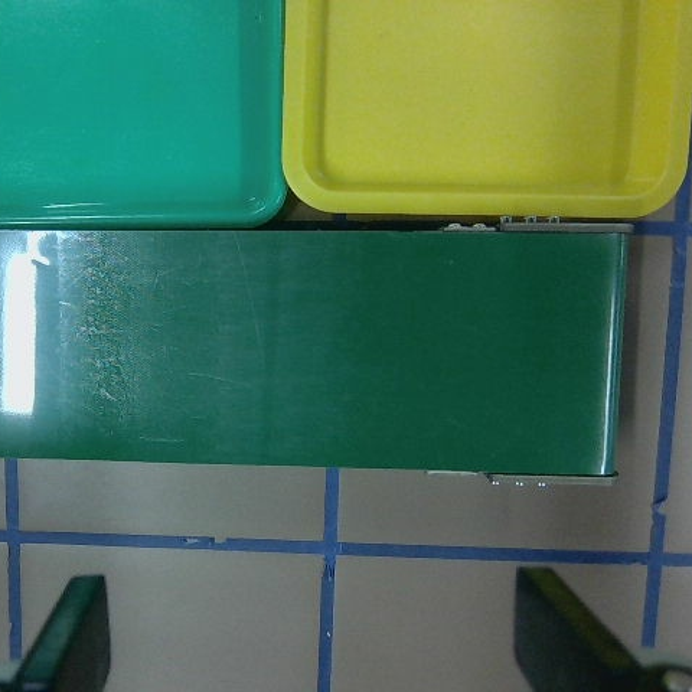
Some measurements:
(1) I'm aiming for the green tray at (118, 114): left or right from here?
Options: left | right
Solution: left
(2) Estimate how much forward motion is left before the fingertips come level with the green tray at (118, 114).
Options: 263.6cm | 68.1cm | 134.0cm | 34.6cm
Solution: 34.6cm
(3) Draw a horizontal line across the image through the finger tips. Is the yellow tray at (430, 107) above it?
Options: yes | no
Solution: yes
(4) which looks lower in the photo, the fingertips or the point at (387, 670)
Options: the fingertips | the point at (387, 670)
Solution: the point at (387, 670)
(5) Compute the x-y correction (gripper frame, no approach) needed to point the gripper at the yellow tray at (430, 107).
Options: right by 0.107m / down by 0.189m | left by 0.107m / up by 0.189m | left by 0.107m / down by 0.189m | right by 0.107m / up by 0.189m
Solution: right by 0.107m / up by 0.189m
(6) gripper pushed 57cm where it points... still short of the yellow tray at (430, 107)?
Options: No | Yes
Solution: No
